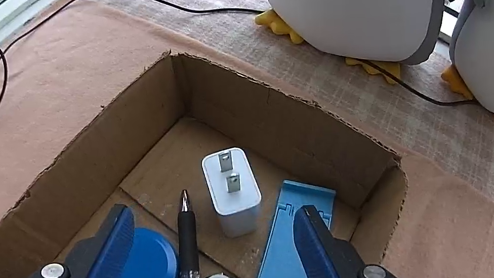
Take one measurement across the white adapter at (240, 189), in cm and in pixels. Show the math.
True size ≈ 2.4 cm
Opposite edges: (212, 199), (256, 184)
Size in pixels = sqrt((256 - 212)^2 + (199 - 184)^2) = 46 px
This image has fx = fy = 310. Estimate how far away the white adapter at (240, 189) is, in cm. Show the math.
Depth = focal length * true size / size in pixels = 310 * 2.4 / 46 = 16.2 cm
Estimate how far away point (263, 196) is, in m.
0.204
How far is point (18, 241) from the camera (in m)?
0.159
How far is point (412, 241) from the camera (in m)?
0.176
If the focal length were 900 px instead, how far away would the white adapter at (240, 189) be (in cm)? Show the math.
Depth = focal length * true size / size in pixels = 900 * 2.4 / 46 = 47.0 cm
